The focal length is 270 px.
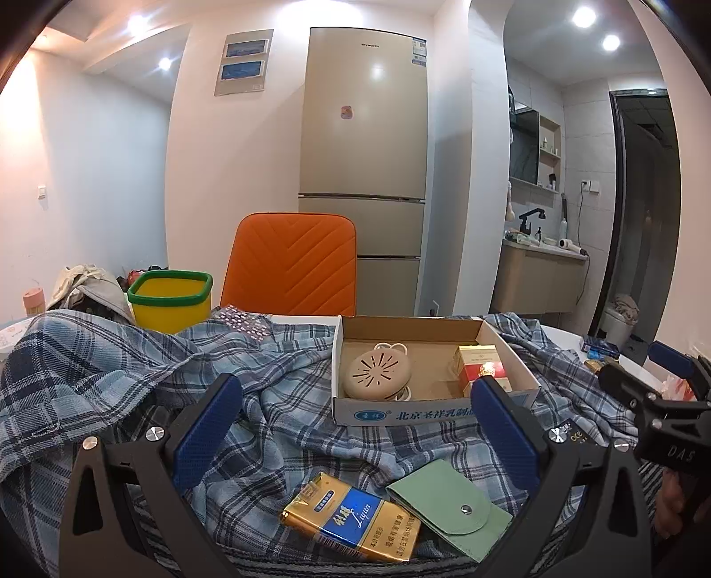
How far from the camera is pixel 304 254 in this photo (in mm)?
679

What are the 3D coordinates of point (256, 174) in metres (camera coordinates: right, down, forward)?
(-0.562, -0.705, 1.388)

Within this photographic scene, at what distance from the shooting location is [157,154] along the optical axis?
233.8cm

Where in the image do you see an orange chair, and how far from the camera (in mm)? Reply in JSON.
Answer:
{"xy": [291, 267], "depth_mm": 687}

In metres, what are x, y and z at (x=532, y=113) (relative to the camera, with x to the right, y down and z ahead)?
(1.295, -1.329, 1.325)

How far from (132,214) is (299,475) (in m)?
3.350

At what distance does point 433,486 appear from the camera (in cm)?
17.2

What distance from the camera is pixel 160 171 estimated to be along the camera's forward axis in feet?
8.092

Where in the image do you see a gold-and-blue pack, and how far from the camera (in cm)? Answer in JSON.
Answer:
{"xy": [351, 518], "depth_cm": 13.5}

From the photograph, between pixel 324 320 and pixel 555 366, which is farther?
pixel 324 320

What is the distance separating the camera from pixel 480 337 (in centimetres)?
41.3

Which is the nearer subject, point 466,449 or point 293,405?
point 466,449

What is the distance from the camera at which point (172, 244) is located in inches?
57.10

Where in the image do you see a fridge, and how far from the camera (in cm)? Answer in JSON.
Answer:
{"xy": [365, 169], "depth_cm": 99.4}

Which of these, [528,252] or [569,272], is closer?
[528,252]

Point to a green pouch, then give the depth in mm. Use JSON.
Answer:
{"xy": [449, 505], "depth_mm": 152}

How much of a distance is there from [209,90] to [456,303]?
6.326 ft

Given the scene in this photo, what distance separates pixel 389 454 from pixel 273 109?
1.689 meters

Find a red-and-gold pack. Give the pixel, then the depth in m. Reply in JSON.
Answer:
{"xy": [478, 367], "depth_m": 0.295}

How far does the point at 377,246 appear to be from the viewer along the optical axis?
1108mm

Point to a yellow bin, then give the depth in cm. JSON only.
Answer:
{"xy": [171, 300], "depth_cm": 32.0}

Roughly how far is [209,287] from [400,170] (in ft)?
2.963

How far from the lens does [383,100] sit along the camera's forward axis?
0.897 metres
